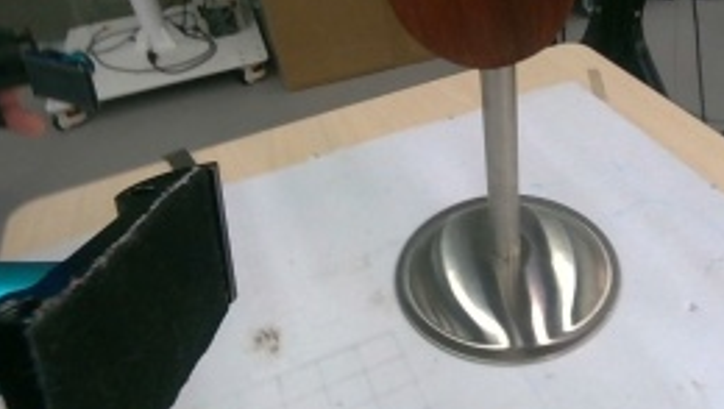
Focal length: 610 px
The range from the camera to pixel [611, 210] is 1.4 feet.
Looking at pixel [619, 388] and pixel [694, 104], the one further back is pixel [694, 104].
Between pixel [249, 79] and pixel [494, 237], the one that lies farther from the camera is pixel [249, 79].
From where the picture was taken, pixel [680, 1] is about 6.9 feet away.
